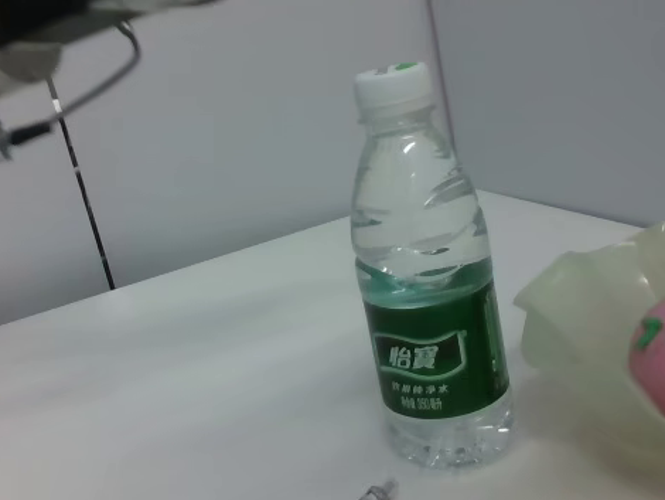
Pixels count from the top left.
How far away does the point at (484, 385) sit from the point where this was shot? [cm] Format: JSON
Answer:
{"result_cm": 37}
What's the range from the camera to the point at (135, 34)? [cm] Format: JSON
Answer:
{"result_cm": 75}
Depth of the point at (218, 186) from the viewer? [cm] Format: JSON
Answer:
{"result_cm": 81}
